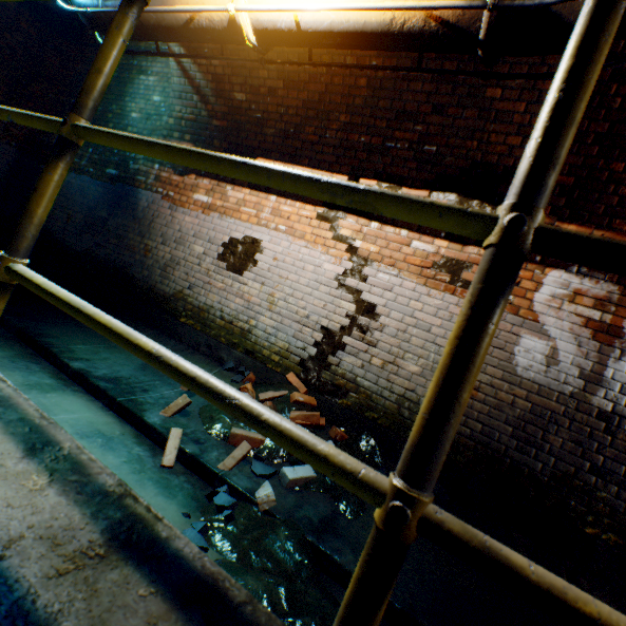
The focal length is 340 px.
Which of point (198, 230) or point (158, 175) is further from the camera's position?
point (158, 175)

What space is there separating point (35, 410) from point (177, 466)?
2110mm

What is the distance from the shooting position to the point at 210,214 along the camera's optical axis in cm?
504

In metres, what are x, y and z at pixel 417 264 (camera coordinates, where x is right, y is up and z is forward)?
(1.16, 0.54, 3.71)

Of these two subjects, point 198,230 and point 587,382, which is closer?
point 587,382

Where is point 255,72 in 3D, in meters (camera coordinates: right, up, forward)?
(-0.74, 3.14, 4.40)

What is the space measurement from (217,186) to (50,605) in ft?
17.2

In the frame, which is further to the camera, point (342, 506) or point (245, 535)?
point (342, 506)

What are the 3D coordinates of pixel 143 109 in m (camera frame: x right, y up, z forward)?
(-3.06, 3.68, 6.16)

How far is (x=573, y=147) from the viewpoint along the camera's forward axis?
301 cm

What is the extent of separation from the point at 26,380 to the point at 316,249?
10.3 ft

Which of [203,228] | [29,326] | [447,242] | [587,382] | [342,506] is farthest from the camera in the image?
[203,228]

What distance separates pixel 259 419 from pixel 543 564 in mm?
3288

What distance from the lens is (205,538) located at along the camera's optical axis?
80.6 inches

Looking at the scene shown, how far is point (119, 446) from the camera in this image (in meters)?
2.64

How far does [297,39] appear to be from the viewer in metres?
2.82

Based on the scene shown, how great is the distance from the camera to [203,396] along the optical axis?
2.21 feet

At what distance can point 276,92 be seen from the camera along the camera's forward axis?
4.37 metres

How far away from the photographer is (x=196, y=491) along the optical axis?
247cm

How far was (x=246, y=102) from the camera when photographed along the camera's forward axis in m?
4.66

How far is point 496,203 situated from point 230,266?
3.30m

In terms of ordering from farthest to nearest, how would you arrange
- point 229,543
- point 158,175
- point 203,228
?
point 158,175 → point 203,228 → point 229,543

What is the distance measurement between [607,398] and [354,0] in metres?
3.80
